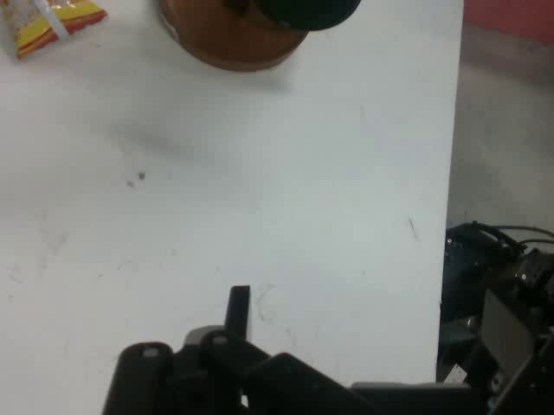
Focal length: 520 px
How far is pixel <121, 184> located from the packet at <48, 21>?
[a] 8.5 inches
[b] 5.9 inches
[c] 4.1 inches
[b] 5.9 inches
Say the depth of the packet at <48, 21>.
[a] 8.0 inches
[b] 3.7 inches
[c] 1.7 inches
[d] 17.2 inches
[d] 17.2 inches
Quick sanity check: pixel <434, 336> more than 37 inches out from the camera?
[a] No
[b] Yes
[a] No
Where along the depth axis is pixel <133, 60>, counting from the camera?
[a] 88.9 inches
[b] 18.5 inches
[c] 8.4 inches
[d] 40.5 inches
[b] 18.5 inches
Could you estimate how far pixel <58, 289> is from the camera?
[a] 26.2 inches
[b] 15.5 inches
[b] 15.5 inches
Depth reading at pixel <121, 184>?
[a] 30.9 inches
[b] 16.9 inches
[b] 16.9 inches
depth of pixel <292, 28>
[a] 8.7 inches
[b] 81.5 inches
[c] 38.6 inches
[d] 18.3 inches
[d] 18.3 inches
